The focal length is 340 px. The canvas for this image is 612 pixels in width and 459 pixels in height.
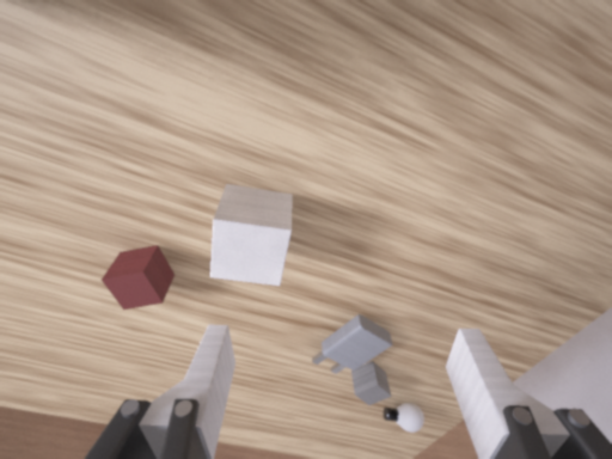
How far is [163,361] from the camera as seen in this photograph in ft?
0.995

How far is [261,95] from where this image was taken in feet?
0.586

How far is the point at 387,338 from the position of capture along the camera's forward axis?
10.91 inches

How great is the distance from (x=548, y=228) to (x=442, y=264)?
7.1 cm

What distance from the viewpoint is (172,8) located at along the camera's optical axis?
6.16 inches

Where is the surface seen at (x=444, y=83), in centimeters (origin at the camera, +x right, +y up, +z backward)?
(7.1, 7.5, -17.7)

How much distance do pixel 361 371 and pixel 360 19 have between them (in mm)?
272

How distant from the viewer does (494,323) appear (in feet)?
0.935

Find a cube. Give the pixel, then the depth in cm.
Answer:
(139,277), 21.1 cm

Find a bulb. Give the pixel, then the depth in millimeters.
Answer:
(405, 416), 333 millimeters

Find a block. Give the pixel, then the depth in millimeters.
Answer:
[251,234], 179 millimeters

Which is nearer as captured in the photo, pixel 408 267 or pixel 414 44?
pixel 414 44

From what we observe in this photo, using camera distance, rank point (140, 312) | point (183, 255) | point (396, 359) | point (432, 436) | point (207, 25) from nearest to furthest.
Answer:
point (207, 25) < point (183, 255) < point (140, 312) < point (396, 359) < point (432, 436)

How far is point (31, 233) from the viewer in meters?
0.224

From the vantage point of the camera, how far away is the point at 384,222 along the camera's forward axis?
226mm

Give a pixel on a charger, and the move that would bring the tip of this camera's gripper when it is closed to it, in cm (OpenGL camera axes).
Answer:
(354, 344), offset (2.5, -4.8, -14.5)

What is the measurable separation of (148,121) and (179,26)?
51 millimetres

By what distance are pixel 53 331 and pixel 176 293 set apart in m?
0.115

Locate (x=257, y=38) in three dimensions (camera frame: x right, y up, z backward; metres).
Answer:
(-0.023, 0.091, -0.164)

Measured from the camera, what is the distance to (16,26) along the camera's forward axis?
0.159m
